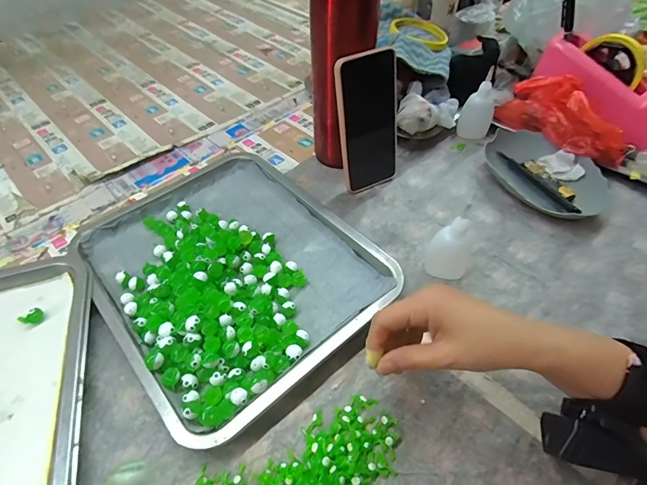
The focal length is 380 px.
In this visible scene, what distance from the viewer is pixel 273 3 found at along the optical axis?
94.7 centimetres

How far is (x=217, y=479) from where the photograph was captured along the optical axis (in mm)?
294

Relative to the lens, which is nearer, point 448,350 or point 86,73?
point 448,350

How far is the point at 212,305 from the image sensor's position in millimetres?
359

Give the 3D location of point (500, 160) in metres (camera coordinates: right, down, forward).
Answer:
(0.243, -0.113, 0.538)

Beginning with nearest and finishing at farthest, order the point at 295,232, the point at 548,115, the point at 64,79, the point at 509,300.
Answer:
the point at 509,300 < the point at 295,232 < the point at 548,115 < the point at 64,79

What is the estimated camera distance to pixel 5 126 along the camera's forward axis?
2.010 feet

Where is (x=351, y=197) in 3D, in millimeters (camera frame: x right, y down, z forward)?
(36, -58, 504)

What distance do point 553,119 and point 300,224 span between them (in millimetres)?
364

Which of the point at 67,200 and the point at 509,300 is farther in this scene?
the point at 67,200

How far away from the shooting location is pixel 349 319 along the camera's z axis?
1.242 ft

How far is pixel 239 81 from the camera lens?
70.8 cm

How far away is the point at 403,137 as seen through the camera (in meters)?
0.563

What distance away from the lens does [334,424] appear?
318mm

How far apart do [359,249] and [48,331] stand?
0.330m

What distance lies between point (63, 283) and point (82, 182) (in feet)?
0.587

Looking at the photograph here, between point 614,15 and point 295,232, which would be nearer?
point 295,232

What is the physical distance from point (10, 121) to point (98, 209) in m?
0.298

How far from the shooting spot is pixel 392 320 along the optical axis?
28.6cm

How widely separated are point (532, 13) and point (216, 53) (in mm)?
567

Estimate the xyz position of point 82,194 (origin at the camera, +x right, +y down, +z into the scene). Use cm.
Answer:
(-32.4, -6.4, 51.0)

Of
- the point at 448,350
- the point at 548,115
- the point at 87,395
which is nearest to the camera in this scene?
the point at 448,350

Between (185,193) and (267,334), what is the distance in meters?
0.244
